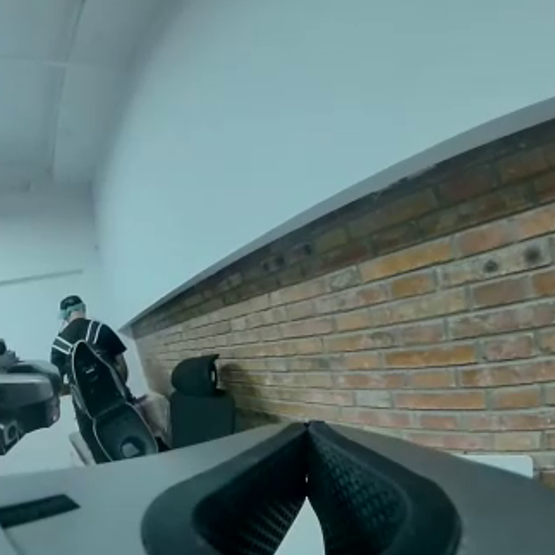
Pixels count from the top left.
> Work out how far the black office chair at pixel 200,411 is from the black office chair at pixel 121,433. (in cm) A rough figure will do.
88 cm
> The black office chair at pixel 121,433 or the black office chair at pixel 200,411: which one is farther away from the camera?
The black office chair at pixel 121,433
